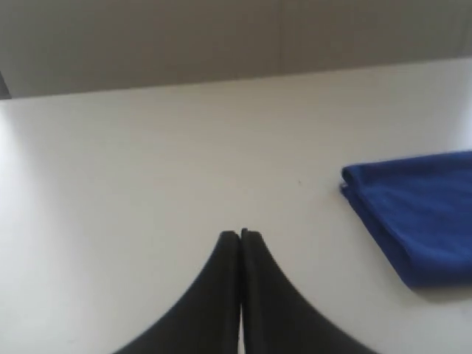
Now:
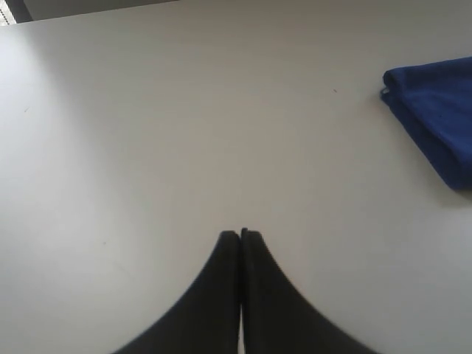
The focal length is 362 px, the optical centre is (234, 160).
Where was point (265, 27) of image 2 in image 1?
[234, 118]
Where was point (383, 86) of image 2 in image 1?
[342, 181]
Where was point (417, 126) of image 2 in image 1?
[373, 222]
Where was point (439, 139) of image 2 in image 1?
[393, 237]
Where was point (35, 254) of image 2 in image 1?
out of view
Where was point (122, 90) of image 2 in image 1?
[92, 174]
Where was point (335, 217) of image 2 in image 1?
hidden
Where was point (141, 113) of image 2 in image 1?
[110, 200]
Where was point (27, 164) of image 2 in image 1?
out of view
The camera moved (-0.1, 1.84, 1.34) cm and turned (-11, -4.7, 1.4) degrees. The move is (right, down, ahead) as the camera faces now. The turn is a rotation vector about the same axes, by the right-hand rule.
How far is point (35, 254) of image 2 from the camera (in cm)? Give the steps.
In image 1: out of view, so can't triangulate
Estimated depth: about 25.9 cm
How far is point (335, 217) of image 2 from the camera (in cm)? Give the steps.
In image 1: hidden, so can't triangulate
Estimated depth: about 26.1 cm
